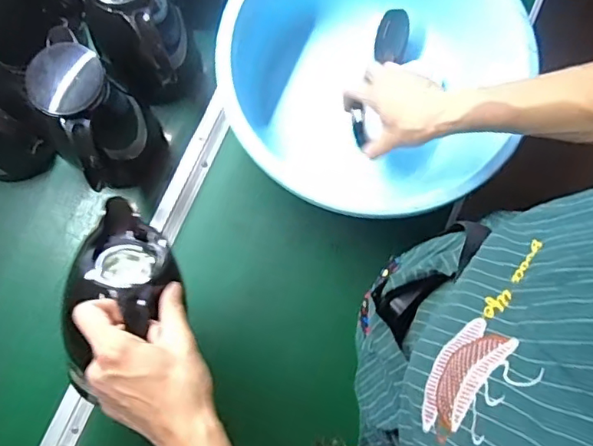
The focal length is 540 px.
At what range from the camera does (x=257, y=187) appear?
0.751 m

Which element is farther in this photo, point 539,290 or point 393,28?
point 393,28

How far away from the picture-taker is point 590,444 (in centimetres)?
24.2

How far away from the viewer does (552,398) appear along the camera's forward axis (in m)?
0.282

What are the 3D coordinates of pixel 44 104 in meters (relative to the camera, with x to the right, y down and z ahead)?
(-0.256, -0.121, 0.523)

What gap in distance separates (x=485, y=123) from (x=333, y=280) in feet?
1.037

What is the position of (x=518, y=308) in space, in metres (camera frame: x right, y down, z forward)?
(0.142, 0.055, 0.360)

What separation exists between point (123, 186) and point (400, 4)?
0.462 meters

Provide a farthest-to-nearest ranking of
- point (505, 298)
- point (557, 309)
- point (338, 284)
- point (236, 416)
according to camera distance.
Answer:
point (338, 284) > point (236, 416) > point (505, 298) > point (557, 309)

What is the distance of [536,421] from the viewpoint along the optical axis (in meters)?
0.279

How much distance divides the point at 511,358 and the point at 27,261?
627mm

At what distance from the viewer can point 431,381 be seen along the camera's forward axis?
37.5 centimetres

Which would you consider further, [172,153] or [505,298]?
[172,153]

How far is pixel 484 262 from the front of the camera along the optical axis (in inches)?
17.07

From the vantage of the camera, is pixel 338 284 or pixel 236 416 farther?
pixel 338 284

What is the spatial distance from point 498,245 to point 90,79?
1.353 feet

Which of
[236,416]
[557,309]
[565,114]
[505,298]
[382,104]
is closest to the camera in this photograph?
[557,309]

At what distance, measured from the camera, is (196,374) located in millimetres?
399

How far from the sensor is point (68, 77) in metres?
0.527

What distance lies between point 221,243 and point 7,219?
29.9 centimetres

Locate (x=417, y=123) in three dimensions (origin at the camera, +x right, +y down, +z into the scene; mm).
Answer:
(127, -105, 576)

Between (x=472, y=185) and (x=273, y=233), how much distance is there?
0.898 ft

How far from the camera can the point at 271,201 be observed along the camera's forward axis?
755 mm
